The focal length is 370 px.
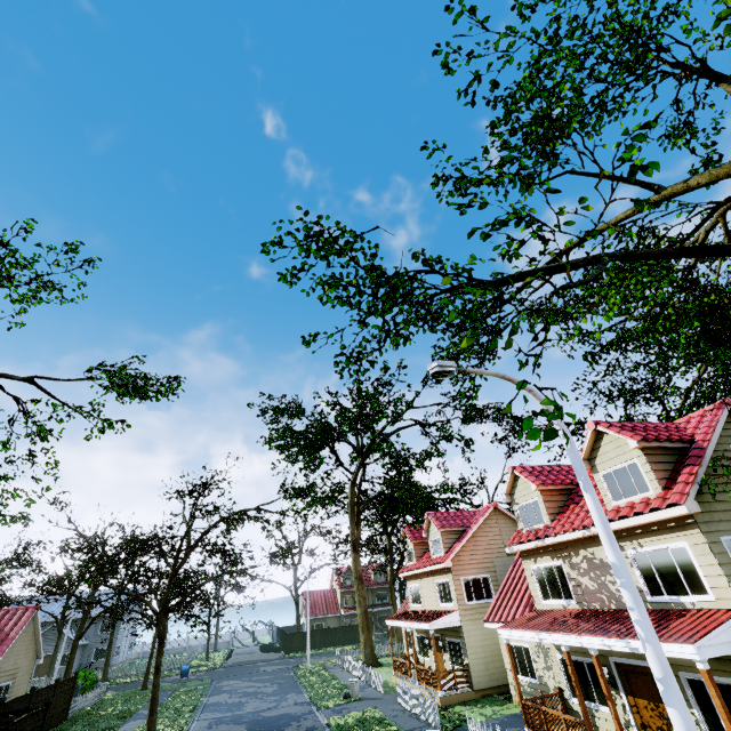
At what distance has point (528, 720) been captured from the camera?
42.5 ft

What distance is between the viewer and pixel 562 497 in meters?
15.6

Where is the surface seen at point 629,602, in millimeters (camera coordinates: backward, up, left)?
(-5223, -3387, -3778)

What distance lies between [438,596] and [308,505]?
22.0m

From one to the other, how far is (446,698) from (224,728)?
1201 cm

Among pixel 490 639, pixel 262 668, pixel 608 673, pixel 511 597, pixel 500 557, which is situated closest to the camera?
pixel 608 673

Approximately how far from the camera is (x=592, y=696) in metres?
12.6

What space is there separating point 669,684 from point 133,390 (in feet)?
101

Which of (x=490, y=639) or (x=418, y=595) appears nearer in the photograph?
(x=490, y=639)

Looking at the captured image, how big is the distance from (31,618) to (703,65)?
44959mm

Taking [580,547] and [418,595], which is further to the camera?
[418,595]

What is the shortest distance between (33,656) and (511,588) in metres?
34.0

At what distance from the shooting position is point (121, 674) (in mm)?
42312

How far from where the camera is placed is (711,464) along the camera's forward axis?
10.6 metres

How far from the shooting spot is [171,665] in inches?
1695

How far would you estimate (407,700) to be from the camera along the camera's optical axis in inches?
747

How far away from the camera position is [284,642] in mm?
47094

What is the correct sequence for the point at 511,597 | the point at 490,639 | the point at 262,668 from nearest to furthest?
the point at 511,597
the point at 490,639
the point at 262,668

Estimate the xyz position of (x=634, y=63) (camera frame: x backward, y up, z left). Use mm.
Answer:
(-9625, 7956, -7083)

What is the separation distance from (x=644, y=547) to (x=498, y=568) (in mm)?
13673

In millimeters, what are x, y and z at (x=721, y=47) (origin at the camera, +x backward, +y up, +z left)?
(-10781, 9383, -10495)

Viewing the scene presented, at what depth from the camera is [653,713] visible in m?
10.7

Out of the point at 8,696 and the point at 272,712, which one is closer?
the point at 272,712
